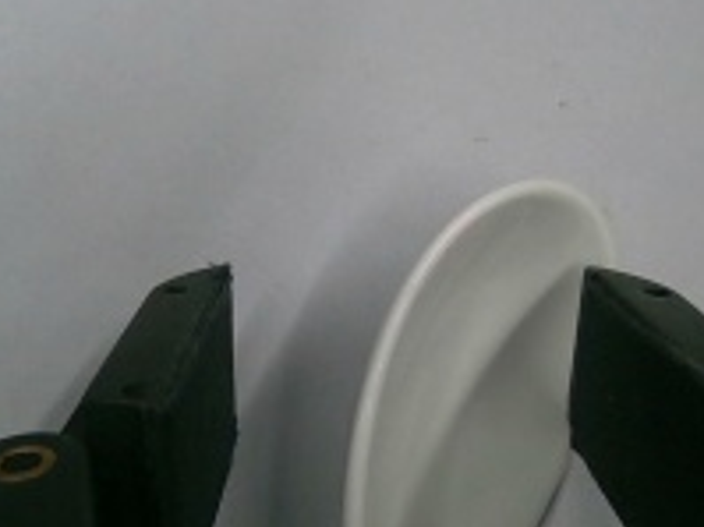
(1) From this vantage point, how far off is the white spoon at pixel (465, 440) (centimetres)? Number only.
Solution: 9.6
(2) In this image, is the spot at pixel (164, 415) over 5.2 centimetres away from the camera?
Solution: Yes.
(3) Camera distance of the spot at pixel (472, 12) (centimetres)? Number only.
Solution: 14.6
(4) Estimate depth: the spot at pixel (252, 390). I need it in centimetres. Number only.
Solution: 11.2
